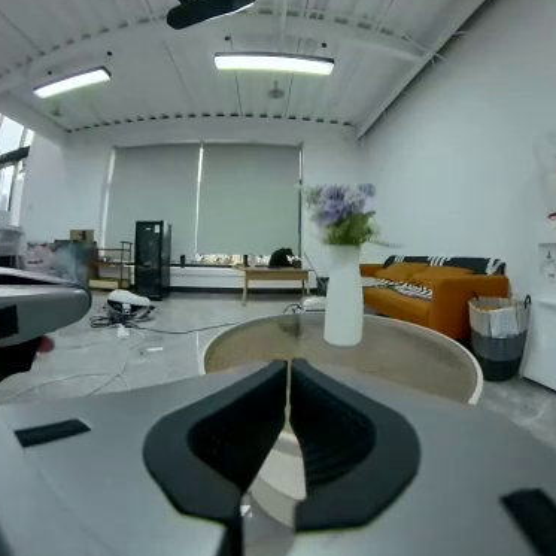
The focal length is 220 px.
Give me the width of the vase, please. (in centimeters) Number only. 8.3
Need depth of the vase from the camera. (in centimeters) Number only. 50.2
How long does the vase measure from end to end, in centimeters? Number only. 22.7
